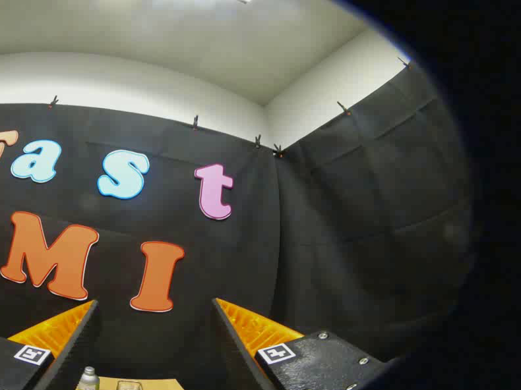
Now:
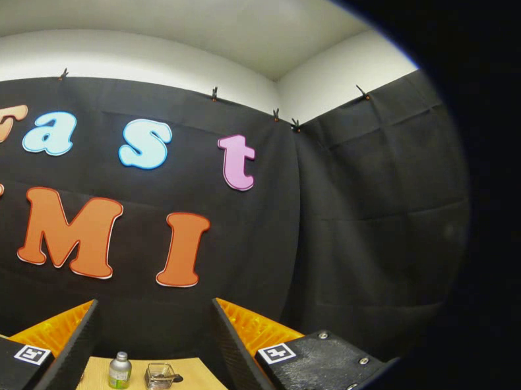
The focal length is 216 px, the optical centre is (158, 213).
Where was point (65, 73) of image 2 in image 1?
[55, 100]
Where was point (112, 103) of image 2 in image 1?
[95, 134]
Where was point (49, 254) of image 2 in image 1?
[29, 274]
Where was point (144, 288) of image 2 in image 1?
[118, 311]
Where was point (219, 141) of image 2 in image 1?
[197, 171]
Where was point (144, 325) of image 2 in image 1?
[118, 347]
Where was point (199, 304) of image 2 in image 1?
[174, 328]
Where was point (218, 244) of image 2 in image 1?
[193, 271]
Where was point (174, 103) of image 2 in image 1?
[154, 133]
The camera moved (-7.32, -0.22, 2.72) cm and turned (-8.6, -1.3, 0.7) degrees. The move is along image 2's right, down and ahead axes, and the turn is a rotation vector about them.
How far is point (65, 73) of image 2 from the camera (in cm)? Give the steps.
Same point in image 1: (55, 100)
Lens distortion: too large to triangulate
Depth by eye ≈ 82.2 cm
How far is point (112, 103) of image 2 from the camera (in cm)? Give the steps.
Same point in image 1: (95, 134)
Lens distortion: too large to triangulate
Depth by eye ≈ 81.1 cm
